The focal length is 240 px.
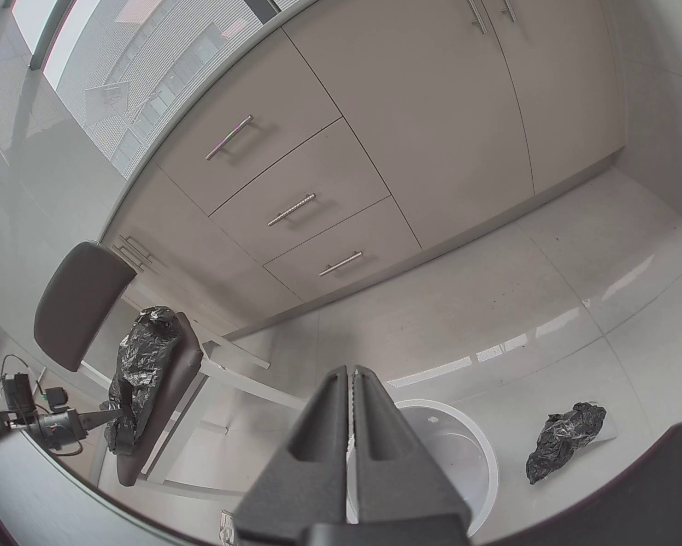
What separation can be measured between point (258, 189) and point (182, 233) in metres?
0.309

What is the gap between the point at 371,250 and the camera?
69.1 centimetres

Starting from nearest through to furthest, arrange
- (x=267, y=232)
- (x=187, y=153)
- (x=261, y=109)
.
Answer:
1. (x=261, y=109)
2. (x=187, y=153)
3. (x=267, y=232)

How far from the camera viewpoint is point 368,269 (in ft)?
2.447

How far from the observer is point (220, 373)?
45.2 cm

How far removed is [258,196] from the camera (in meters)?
0.560

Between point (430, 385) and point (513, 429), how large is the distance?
22.3 cm

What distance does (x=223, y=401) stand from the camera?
953mm

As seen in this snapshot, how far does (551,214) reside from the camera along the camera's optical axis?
0.586 meters

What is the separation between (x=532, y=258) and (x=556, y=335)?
0.783 ft

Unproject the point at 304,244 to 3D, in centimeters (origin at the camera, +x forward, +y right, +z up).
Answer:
(67.5, -10.3, 8.0)

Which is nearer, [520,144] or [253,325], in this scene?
[520,144]

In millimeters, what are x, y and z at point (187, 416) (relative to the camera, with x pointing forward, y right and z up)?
(394, -303, -291)

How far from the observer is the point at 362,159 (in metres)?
0.494

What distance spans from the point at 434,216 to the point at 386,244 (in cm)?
15.5

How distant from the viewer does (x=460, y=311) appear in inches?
24.75

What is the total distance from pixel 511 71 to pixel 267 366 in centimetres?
121.2

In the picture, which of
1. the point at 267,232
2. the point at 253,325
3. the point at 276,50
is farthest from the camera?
the point at 253,325

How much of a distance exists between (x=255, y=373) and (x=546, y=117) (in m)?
1.309

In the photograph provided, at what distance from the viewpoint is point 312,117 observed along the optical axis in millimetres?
426

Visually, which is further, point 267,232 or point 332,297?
point 332,297

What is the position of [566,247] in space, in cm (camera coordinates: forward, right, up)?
(51.0, 63.2, 5.1)

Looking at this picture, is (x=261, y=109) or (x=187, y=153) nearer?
(x=261, y=109)
